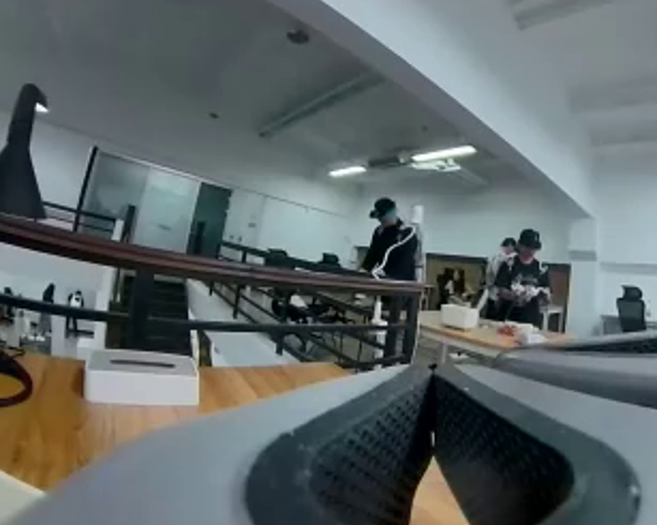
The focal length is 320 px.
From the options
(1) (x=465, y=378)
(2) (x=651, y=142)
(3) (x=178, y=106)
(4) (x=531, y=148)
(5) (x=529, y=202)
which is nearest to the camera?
(1) (x=465, y=378)

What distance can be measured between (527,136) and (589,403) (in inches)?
115.50

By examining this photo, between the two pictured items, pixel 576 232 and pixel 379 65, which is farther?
pixel 576 232

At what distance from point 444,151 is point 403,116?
869 millimetres

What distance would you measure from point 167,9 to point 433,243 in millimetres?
5267

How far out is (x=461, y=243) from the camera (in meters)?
5.208

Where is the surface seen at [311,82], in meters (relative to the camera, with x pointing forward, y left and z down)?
(4.206, 0.349, -2.502)

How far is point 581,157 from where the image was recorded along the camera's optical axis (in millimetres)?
3109

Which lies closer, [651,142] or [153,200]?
[651,142]

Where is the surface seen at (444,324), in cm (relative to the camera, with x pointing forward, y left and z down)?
(191.5, -69.3, 40.2)

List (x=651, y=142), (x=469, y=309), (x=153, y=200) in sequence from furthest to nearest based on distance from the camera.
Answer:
(x=153, y=200), (x=651, y=142), (x=469, y=309)

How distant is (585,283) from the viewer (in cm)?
354.2

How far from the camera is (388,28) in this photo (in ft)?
4.476

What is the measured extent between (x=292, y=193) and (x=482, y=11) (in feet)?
16.725

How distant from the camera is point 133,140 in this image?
5.191m

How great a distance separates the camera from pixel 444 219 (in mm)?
5492

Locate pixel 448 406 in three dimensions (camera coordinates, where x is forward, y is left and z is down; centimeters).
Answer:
(9.8, -3.6, 4.8)

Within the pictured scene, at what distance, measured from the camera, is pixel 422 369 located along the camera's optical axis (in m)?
0.107

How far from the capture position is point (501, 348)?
1445 millimetres

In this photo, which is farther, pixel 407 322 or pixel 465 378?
pixel 407 322

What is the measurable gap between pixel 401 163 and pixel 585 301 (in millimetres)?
3568

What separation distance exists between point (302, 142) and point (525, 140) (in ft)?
16.488

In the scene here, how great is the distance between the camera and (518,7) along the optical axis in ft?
6.189
